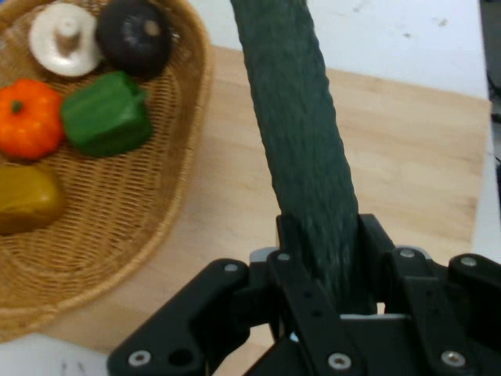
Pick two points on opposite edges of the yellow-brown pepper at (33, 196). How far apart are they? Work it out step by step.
Actual span ≈ 6.4 cm
Edges: (33, 165), (33, 229)
Span in pixels = 229 - 165 = 64 px
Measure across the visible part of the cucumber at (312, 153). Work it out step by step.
Actual span ≈ 3.2 cm
Edges: (268, 164), (343, 146)
Span in pixels = √((343 - 268)² + (164 - 146)²) = 77 px
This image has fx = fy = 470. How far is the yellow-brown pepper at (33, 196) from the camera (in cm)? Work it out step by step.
Depth = focal length × actual span / span in pixels = 470 × 6.4 / 64 = 47.0 cm
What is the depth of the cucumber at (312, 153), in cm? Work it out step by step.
Depth = focal length × actual span / span in pixels = 470 × 3.2 / 77 = 19.5 cm
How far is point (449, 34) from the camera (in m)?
0.555
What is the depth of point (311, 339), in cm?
10.1
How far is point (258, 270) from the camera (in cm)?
15.3
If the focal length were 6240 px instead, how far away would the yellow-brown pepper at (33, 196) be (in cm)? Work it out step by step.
Depth = focal length × actual span / span in pixels = 6240 × 6.4 / 64 = 624.0 cm
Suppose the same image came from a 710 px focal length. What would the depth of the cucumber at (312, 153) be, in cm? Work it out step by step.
Depth = focal length × actual span / span in pixels = 710 × 3.2 / 77 = 29.5 cm
